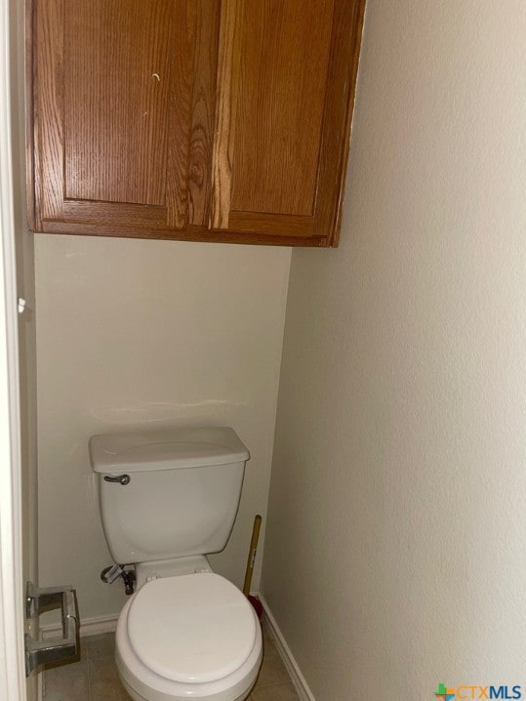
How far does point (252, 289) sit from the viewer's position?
1.75 meters

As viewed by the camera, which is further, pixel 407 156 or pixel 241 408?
pixel 241 408

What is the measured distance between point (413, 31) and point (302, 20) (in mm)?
279

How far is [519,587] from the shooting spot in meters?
0.84

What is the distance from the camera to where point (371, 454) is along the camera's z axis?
4.22 feet

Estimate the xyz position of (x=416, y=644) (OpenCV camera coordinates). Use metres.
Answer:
(0.32, 0.61, 1.11)

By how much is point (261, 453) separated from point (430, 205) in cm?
111

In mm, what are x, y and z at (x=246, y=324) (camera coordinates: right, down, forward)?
(-55, -86, 1766)

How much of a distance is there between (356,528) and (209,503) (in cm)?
51

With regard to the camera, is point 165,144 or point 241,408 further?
point 241,408

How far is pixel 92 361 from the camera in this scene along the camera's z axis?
1616mm

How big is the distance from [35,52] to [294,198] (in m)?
0.66

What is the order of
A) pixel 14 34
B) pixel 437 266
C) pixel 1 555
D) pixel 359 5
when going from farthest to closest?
pixel 359 5
pixel 437 266
pixel 14 34
pixel 1 555

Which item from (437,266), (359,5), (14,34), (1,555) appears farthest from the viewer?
(359,5)

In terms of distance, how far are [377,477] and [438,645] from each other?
14.1 inches

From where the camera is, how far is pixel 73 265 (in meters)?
1.53

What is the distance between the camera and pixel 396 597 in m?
1.18

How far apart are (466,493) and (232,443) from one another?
2.81 feet

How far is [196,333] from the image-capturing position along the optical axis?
5.62ft

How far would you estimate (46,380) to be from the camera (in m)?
1.58

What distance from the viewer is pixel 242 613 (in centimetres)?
139

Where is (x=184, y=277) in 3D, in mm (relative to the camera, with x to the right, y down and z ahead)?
(-244, -227, 1659)

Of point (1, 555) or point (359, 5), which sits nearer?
point (1, 555)
